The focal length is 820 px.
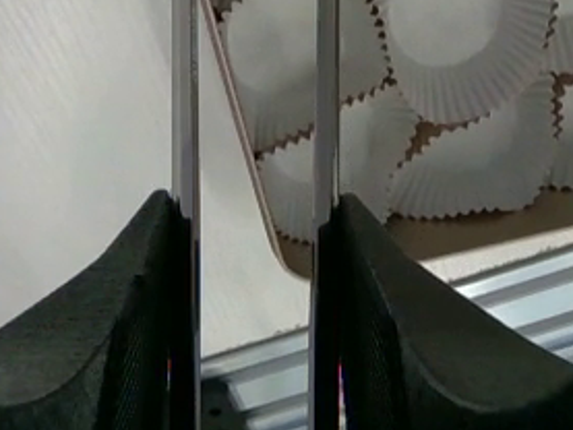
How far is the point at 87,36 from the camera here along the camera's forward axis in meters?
0.331

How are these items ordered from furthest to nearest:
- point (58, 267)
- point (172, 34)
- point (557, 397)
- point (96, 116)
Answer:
point (58, 267) → point (96, 116) → point (172, 34) → point (557, 397)

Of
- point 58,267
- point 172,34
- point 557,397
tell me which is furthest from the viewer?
point 58,267

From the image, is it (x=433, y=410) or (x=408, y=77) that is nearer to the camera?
(x=433, y=410)

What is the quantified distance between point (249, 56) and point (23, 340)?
270 mm

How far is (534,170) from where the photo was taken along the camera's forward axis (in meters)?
0.350

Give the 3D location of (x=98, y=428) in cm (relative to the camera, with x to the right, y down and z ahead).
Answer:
(-1.5, 1.7, 6.6)

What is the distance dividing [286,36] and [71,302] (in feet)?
0.842

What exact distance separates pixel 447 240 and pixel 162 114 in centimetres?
13.5

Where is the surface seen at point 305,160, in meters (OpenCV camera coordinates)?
(0.008, -0.025, 0.368)

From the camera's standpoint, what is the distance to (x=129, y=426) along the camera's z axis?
0.080 m

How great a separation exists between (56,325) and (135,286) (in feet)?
0.046

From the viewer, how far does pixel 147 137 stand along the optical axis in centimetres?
36.1

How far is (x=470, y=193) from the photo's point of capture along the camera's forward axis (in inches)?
14.19

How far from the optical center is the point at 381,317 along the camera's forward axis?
0.092 metres

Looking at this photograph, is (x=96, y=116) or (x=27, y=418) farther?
(x=96, y=116)

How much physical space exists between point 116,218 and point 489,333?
313mm

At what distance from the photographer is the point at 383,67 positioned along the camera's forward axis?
0.321m

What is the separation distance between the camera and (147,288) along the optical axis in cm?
10.1

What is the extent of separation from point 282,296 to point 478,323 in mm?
331

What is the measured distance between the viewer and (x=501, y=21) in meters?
0.333

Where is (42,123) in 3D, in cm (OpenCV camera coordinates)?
(-10.7, -4.0, 35.2)

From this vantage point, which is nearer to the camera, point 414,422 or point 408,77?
point 414,422
